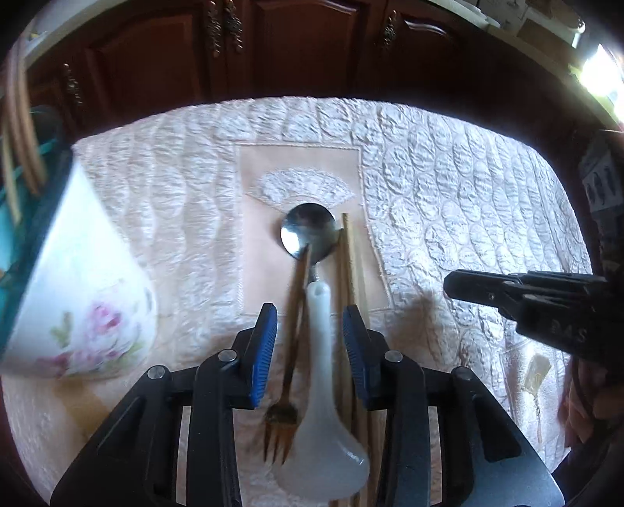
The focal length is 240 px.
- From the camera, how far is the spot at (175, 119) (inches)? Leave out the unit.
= 6.3
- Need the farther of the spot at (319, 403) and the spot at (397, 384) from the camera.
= spot at (319, 403)
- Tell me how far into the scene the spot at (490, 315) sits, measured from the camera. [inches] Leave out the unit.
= 6.2
